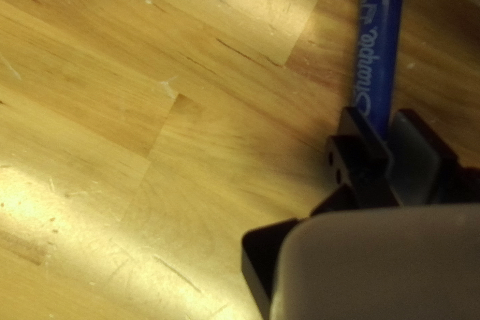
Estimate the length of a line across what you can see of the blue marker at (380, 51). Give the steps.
Actual span ~ 1.7 cm
Opposite edges: (357, 49), (396, 53)
Span in the image = sqrt((396 - 357)**2 + (53 - 49)**2) = 39 px
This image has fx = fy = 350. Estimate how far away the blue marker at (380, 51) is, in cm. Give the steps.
Distance = focal length * actual span / span in the image = 350 * 1.7 / 39 = 15.3 cm
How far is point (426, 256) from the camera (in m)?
0.068
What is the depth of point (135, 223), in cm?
16.8
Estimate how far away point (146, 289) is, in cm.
17.0
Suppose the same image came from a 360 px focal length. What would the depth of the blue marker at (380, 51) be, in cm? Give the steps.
Distance = focal length * actual span / span in the image = 360 * 1.7 / 39 = 15.7 cm
